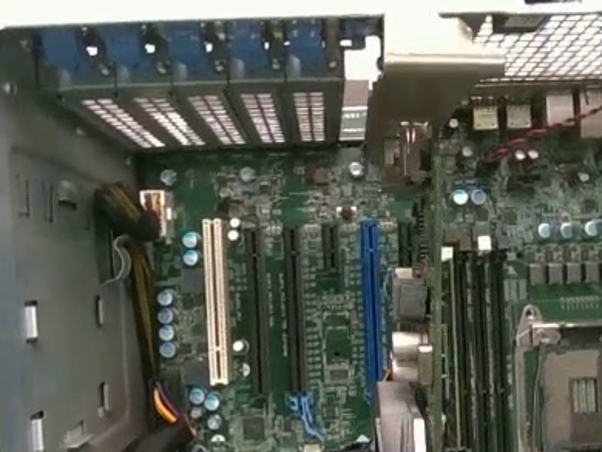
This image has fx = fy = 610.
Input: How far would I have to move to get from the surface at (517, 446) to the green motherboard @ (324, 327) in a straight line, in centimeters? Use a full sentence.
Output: The segment joining the surface at (517, 446) and the green motherboard @ (324, 327) has a length of 12.6 cm.
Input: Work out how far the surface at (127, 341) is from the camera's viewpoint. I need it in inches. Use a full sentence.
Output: The surface at (127, 341) appears at a camera distance of 12.2 in.
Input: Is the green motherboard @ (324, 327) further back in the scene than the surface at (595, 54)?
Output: Yes.
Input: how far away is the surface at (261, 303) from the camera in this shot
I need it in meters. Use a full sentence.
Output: The surface at (261, 303) appears at a camera distance of 0.324 m.
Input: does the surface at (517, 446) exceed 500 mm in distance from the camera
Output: No.
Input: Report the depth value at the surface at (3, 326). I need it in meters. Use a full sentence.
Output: The estimated depth of the surface at (3, 326) from the camera is 0.198 m.
